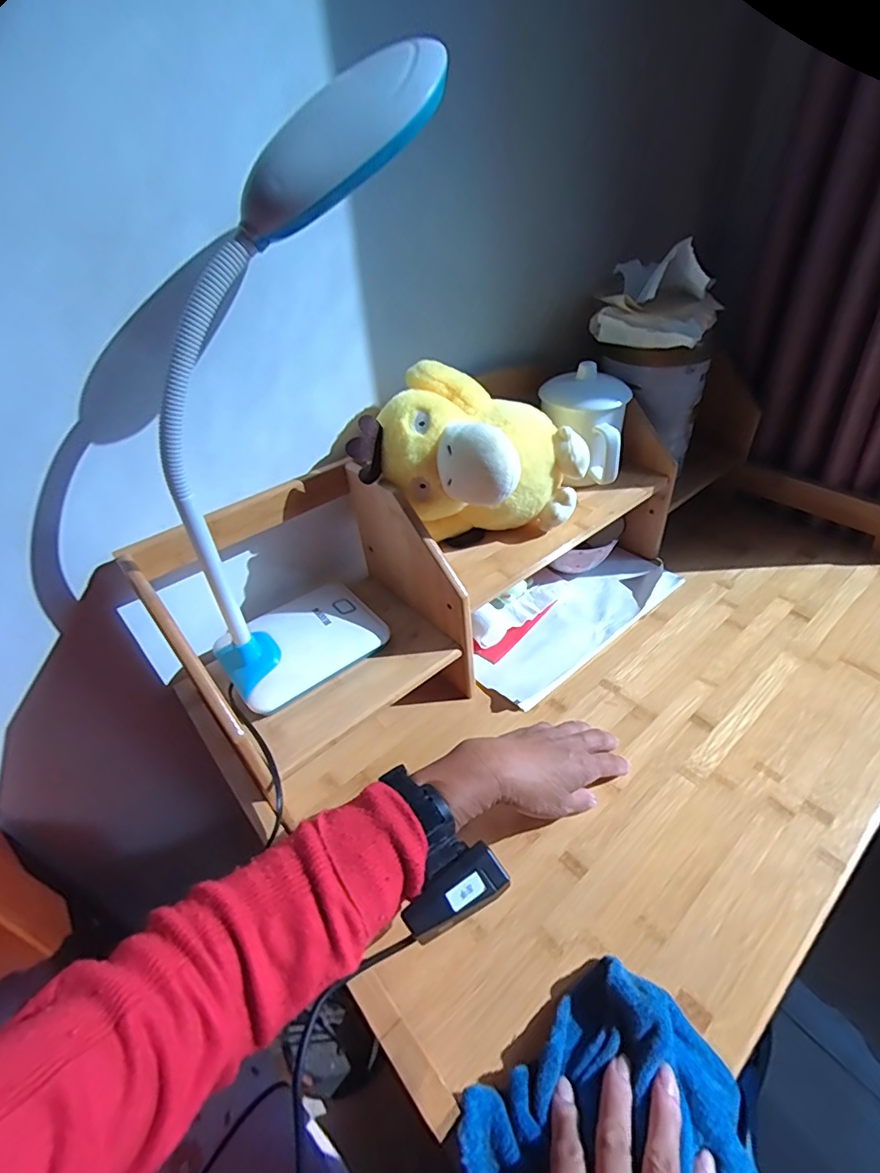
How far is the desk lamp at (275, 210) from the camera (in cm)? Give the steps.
Endpoints: (334, 76), (262, 715)
True size ≈ 50.3 cm
Apparent size = √((334 - 262)² + (715 - 76)²) = 643 px
Focal length ≈ 520 px
Depth = focal length · true size / apparent size = 520 · 50.3 / 643 = 40.7 cm
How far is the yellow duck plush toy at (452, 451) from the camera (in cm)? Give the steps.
Endpoints: (361, 417), (570, 516)
True size ≈ 21.6 cm
Apparent size = √((570 - 361)² + (516 - 417)²) = 231 px
Depth = focal length · true size / apparent size = 520 · 21.6 / 231 = 48.6 cm
